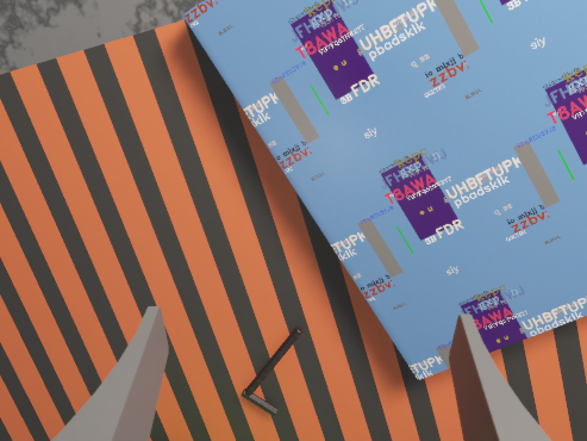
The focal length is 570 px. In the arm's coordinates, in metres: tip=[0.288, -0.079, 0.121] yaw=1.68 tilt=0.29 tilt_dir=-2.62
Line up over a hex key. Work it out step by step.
Hex key: pixel (267, 370)
Where the gripper would land: (348, 143)
Gap right in the picture: about -0.040 m
Gap up in the picture: about -0.139 m
Picture right, in the arm's axes = (cos(yaw), sin(yaw)) = (cos(1.68), sin(1.68)) = (-0.109, 0.994)
Picture up, in the arm's axes = (-sin(yaw), cos(yaw)) = (-0.994, -0.109)
Move = gap right * picture right + gap up * picture up = -0.040 * (-0.109, 0.994) + (-0.139) * (-0.994, -0.109) = (0.143, -0.025) m
Target = tip + move = (0.288, -0.079) + (0.143, -0.025) = (0.431, -0.104) m
Length of the move = sqrt(0.143^2 + (-0.025)^2) = 0.145 m
Already lined up (within 0.02 m)? 0.145 >= 0.02, so no
